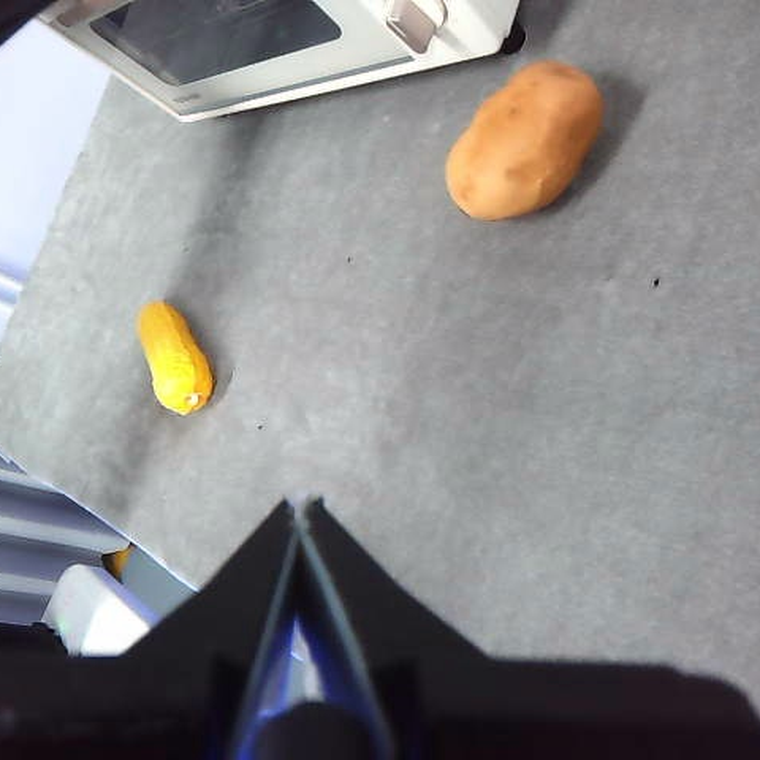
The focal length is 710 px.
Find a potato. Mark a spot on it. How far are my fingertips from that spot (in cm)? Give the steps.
Where the fingertips would meet: pixel (304, 515), depth ≈ 13.4 cm
Potato: pixel (526, 141), depth ≈ 36.9 cm
Forward = object depth - fingertip depth = 36.9 - 13.4 = 23.5 cm
Right of the fingertips ≈ 11.4 cm
Down from the fingertips ≈ -14.8 cm
Straight-line distance = √(forward² + right² + down²) = √(23.5² + 11.4² + (-14.8)²) = 30.0 cm
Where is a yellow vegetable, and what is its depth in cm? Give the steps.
Position in the image: (178, 364)
Edges: (149, 364), (200, 350)
Size in pixels = √((200 - 149)² + (364 - 350)²) = 53 px
Actual size ≈ 4.2 cm
Distance from the camera = focal length · actual size / size in pixels = 710 · 4.2 / 53 = 56.3 cm
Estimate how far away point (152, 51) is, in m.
0.592
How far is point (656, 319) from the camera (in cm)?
34.6
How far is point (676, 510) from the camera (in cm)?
31.3
